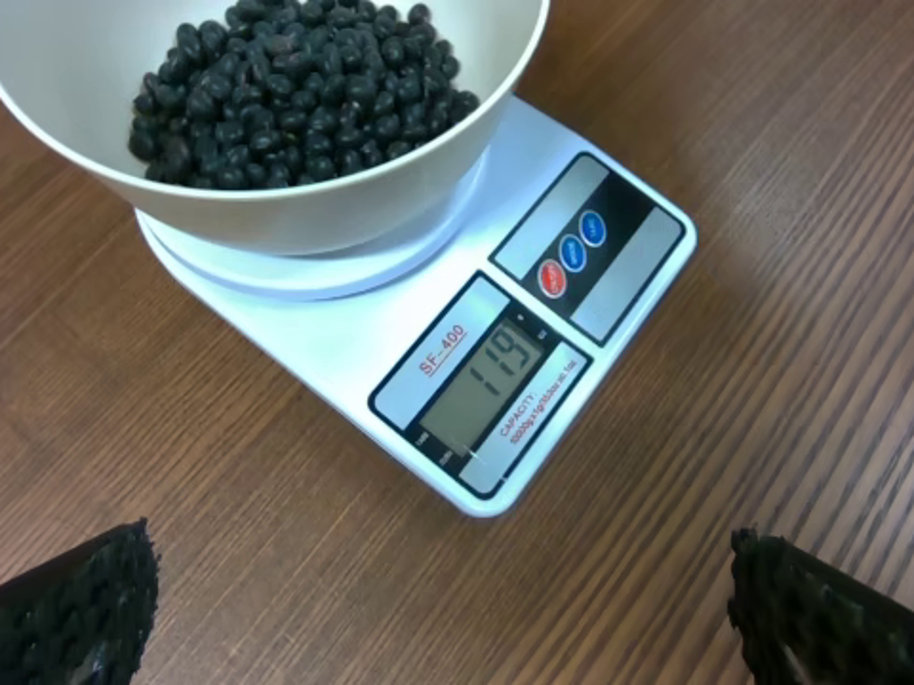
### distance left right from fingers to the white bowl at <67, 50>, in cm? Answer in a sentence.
The TCP must translate sideways to align with the white bowl at <67, 50>, by 13.0 centimetres left.

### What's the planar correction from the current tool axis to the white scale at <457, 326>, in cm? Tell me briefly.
Move 0.1 centimetres right and 2.3 centimetres down.

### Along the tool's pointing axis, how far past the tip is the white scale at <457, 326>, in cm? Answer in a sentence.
The forward distance from the fingertips along the gripper's axis to the white scale at <457, 326> is 13.9 centimetres.

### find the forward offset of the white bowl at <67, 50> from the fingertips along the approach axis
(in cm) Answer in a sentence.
The axial distance from the jaws to the white bowl at <67, 50> is 15.7 centimetres.

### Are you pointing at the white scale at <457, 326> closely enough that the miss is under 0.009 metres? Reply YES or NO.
NO.

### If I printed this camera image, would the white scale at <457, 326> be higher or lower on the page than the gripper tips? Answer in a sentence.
In the camera image, the white scale at <457, 326> appears higher than the gripper tips.

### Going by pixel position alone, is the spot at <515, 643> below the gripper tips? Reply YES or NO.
YES.

